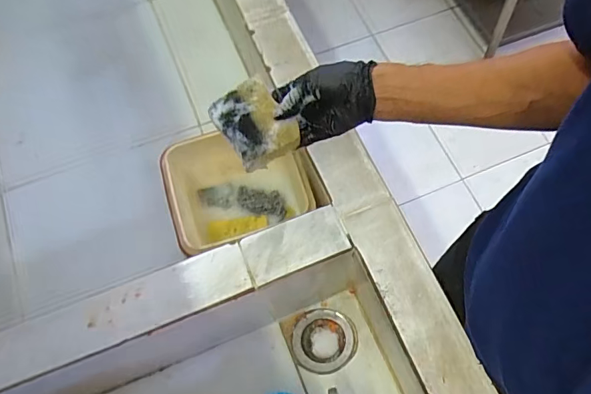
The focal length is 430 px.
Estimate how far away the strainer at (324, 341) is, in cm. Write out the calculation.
Endpoints: (290, 342), (358, 342)
Actual span ~ 12.0 cm
Span in pixels = 358 - 290 = 68 px
Depth = focal length * actual span / span in pixels = 430 * 12.0 / 68 = 75.9 cm
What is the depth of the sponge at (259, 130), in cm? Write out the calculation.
Endpoints: (231, 89), (279, 157)
Actual span ~ 9.7 cm
Span in pixels = sqrt((279 - 231)**2 + (157 - 89)**2) = 83 px
Depth = focal length * actual span / span in pixels = 430 * 9.7 / 83 = 50.3 cm
